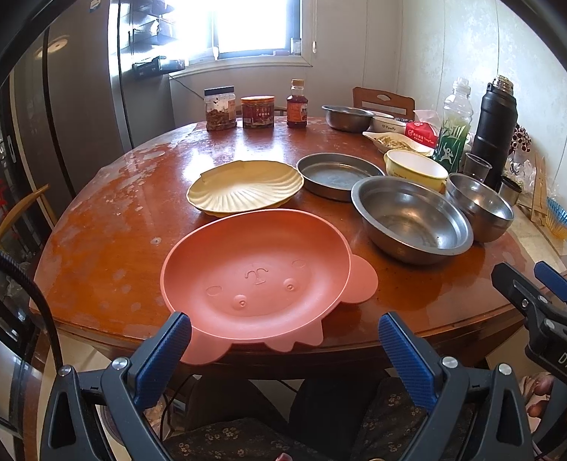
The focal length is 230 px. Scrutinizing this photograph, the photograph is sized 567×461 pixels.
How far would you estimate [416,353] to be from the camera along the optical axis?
6.7 centimetres

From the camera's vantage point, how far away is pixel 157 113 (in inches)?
41.31

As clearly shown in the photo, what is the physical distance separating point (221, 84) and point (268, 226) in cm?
143.2

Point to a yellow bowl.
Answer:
[416,168]

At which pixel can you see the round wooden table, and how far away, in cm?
(102,226), 26.3 cm

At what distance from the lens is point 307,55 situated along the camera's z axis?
1.140 metres

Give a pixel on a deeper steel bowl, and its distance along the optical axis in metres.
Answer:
(479, 207), 0.195 metres

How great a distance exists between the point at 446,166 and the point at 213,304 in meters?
0.491

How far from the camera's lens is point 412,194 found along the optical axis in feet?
0.867

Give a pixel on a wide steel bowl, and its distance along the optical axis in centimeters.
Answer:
[412, 220], 26.2 centimeters

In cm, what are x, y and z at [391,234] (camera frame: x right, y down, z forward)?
(9.2, 0.2, 18.1)

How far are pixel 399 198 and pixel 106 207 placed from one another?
45.3cm

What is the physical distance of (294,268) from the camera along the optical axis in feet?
0.658

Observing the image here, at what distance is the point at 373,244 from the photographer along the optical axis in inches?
9.22

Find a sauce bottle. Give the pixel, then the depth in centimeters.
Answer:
(297, 103), 58.9 centimeters

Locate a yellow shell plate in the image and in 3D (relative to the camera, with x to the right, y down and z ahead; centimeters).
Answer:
[246,186], at (-5.4, -6.4, 32.6)

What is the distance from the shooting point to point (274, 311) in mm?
166

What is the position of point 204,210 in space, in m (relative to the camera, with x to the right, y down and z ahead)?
(-0.087, -0.023, 0.243)

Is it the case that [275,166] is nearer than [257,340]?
No

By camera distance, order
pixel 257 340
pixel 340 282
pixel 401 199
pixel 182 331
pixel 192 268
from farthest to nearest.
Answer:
pixel 401 199 → pixel 192 268 → pixel 340 282 → pixel 257 340 → pixel 182 331

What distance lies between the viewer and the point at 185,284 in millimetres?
170

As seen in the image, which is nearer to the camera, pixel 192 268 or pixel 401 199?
pixel 192 268

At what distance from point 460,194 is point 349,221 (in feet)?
0.490
